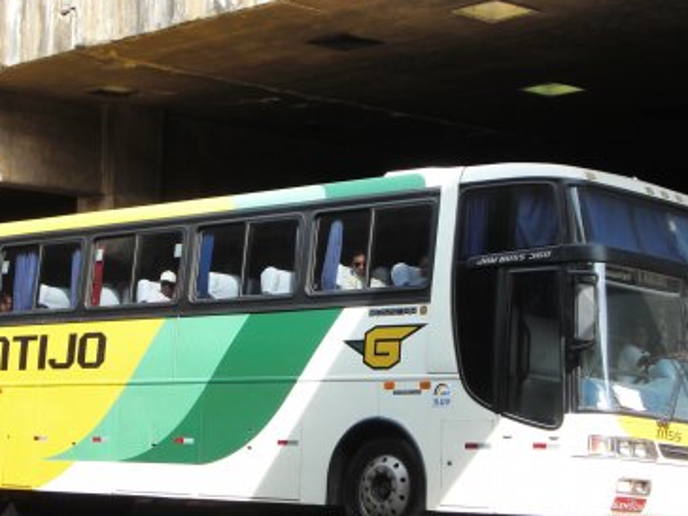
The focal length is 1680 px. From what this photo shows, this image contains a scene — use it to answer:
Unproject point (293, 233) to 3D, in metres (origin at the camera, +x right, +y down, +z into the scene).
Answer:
(-0.52, -0.26, 17.51)

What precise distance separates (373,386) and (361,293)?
3.14 feet

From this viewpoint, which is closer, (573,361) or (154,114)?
(573,361)

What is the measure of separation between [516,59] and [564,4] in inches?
123

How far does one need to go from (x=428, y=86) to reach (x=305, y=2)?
498 centimetres

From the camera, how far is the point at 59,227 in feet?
65.7

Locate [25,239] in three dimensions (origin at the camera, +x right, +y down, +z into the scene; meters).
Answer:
(-3.88, -0.23, 20.35)

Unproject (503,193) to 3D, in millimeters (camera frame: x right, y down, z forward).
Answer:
(1497, -601, 15798)

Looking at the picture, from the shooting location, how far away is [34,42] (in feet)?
78.1

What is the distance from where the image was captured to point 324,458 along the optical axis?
1670cm

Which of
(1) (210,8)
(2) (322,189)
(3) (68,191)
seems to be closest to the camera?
(2) (322,189)

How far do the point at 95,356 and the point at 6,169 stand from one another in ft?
25.2

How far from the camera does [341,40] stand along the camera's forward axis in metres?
22.0

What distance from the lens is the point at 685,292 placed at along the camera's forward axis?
52.7ft

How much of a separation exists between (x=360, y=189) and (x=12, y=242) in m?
5.49

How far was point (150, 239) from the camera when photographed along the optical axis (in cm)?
1903

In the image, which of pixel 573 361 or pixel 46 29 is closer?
pixel 573 361

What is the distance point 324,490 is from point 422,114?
1140cm

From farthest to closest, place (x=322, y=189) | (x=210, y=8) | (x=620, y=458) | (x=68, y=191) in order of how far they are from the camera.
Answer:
(x=68, y=191) → (x=210, y=8) → (x=322, y=189) → (x=620, y=458)

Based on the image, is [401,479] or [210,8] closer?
[401,479]

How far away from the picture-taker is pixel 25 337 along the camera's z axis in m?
20.1

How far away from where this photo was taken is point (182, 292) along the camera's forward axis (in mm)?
18444

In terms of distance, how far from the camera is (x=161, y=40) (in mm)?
22213
